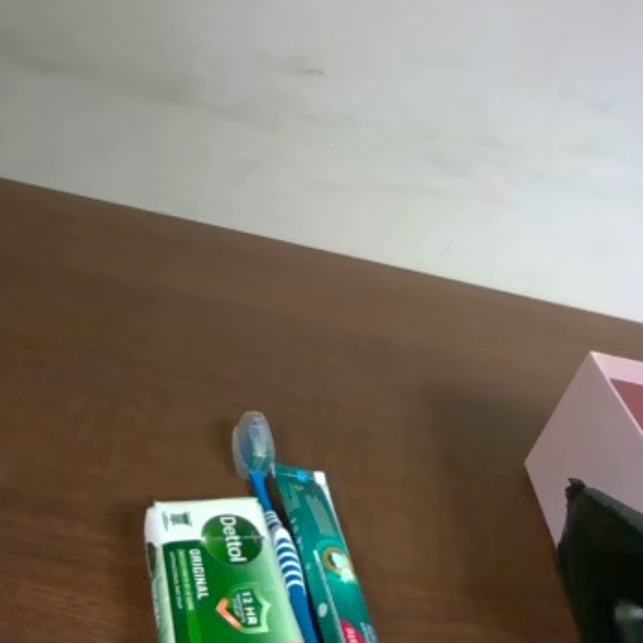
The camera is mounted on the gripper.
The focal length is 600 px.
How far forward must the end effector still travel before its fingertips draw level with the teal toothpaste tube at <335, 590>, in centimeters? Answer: 11.4 centimeters.
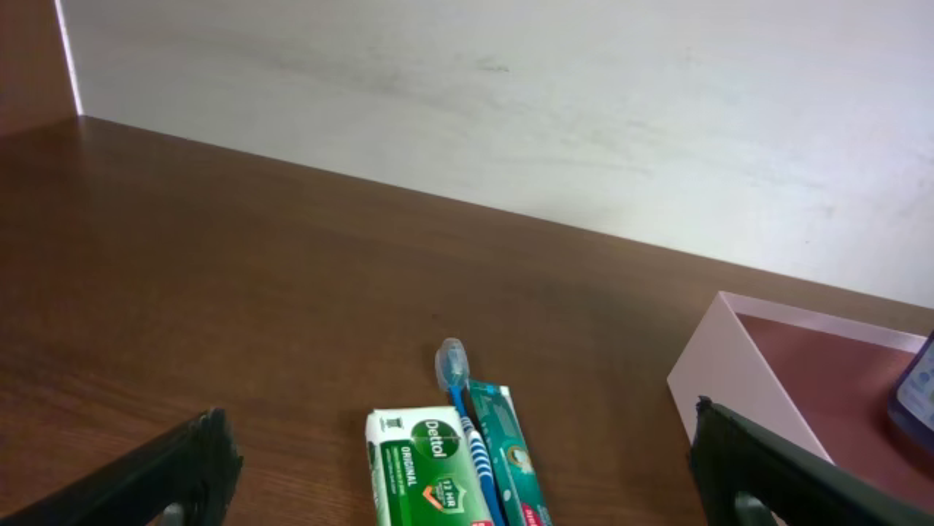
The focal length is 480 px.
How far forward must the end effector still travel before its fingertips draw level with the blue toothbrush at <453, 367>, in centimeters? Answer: 19.4 centimeters.
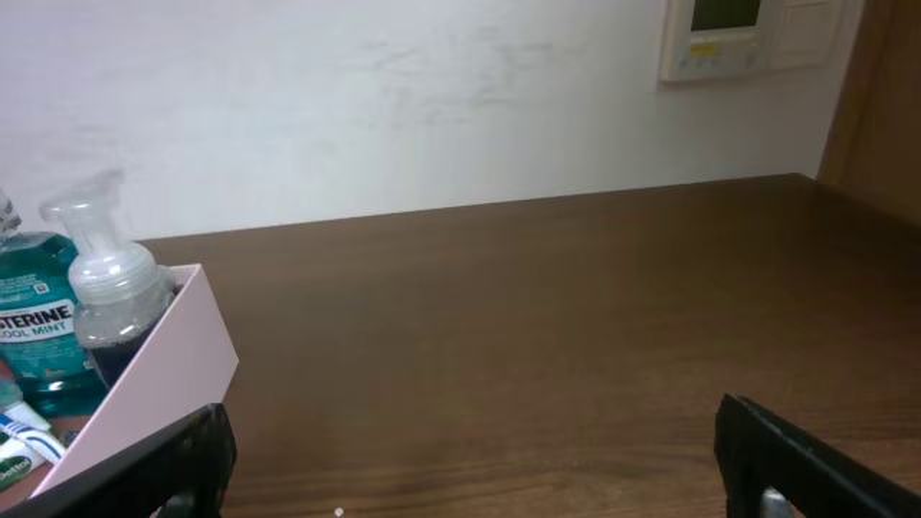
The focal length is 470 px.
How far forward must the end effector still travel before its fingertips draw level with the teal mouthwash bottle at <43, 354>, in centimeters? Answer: 17.7 centimeters.
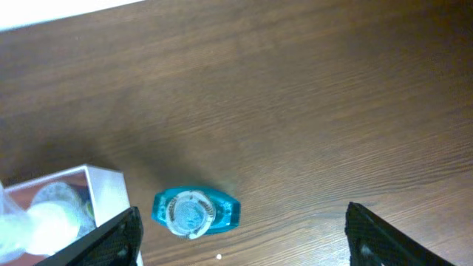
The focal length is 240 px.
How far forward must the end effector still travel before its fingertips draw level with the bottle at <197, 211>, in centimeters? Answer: 5.0 centimeters.
